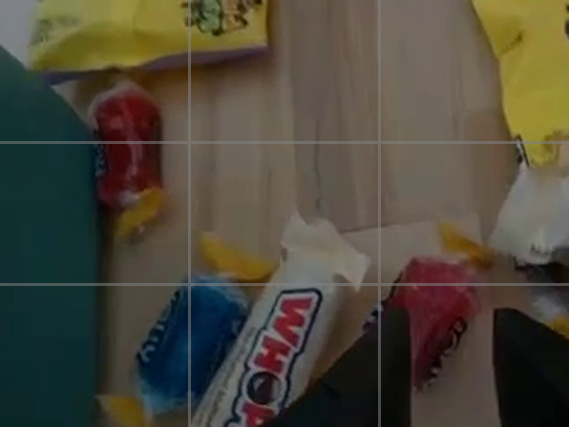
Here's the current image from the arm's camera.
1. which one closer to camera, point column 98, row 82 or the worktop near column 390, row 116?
the worktop near column 390, row 116
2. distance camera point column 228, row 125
approximately 6.4 inches
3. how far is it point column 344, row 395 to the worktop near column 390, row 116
approximately 3.5 inches
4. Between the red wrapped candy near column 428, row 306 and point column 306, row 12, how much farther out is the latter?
approximately 1.9 inches
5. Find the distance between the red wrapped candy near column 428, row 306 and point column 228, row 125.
approximately 3.1 inches
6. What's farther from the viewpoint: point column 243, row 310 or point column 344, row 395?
point column 243, row 310
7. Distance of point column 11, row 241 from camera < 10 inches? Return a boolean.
true
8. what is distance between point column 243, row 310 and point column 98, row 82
approximately 3.5 inches
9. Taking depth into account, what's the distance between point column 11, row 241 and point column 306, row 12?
approximately 3.8 inches
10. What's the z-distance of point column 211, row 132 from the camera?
approximately 6.4 inches
